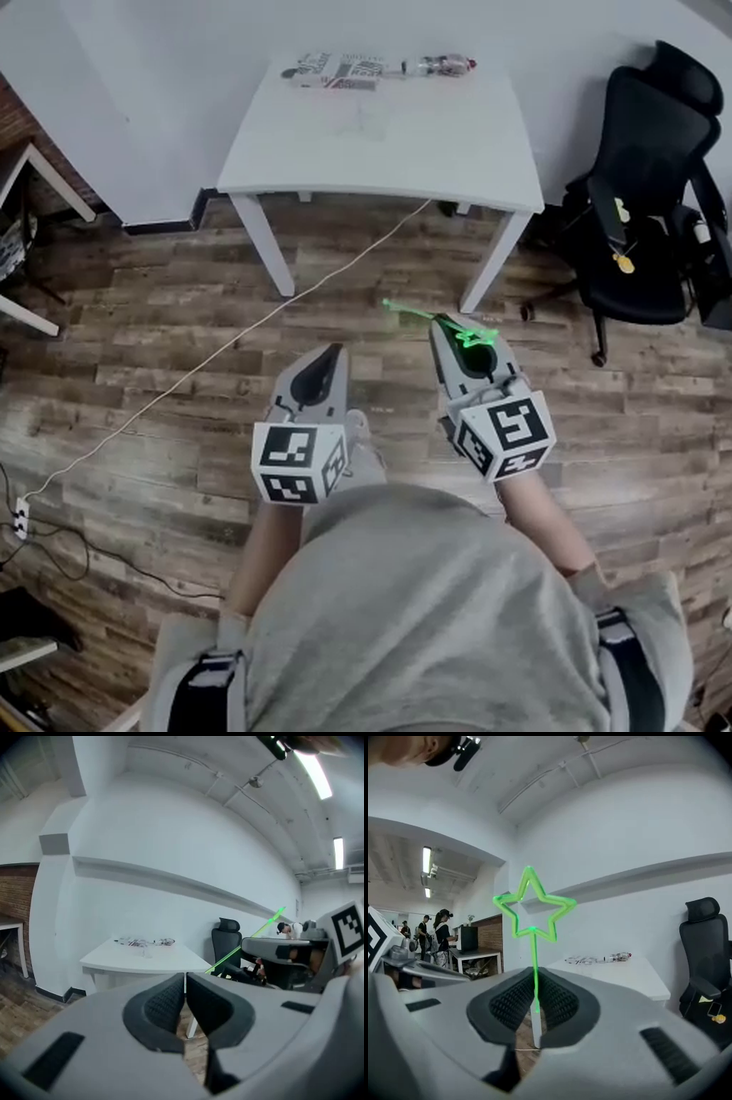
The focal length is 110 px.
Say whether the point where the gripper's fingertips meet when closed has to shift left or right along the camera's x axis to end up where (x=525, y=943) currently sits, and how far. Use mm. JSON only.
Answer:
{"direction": "left", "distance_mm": 302}

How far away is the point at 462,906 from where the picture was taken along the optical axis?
346.7cm

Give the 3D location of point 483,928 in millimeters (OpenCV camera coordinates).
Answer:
(-1738, 297, 2452)

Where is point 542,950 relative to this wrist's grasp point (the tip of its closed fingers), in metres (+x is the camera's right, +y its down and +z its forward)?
(-0.071, 0.373, 1.264)

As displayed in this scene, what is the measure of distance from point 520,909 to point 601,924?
1023 mm

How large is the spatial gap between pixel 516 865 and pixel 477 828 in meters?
0.851

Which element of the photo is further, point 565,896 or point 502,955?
point 502,955

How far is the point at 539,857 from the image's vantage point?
4.410 ft

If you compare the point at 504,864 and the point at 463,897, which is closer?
the point at 504,864

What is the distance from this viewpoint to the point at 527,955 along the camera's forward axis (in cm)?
138.3

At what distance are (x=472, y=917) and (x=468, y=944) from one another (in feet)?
2.127

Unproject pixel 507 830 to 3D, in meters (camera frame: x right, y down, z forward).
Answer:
(-0.733, -1.618, 1.544)

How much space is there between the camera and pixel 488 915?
6.690 feet

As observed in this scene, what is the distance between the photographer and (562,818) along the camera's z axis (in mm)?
1180

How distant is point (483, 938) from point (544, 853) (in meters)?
2.401

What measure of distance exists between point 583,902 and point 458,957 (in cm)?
190.6

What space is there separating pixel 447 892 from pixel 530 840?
5.450 m

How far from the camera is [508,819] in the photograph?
5.195ft

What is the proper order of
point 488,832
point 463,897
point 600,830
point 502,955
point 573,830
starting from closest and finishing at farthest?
point 600,830 → point 573,830 → point 488,832 → point 502,955 → point 463,897

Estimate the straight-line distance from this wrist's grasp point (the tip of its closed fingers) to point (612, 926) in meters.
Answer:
1.058

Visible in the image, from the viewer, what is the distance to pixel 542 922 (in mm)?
1419

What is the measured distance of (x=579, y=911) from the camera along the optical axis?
3.813 feet

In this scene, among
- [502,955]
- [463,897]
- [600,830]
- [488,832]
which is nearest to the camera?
[600,830]

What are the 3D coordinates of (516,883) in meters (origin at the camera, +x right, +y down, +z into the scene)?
(-0.475, -0.506, 1.466)

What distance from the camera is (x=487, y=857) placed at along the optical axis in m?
1.302

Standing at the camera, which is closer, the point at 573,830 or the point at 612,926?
the point at 612,926

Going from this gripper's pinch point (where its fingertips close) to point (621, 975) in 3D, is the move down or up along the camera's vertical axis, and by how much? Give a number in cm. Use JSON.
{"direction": "down", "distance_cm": 29.3}
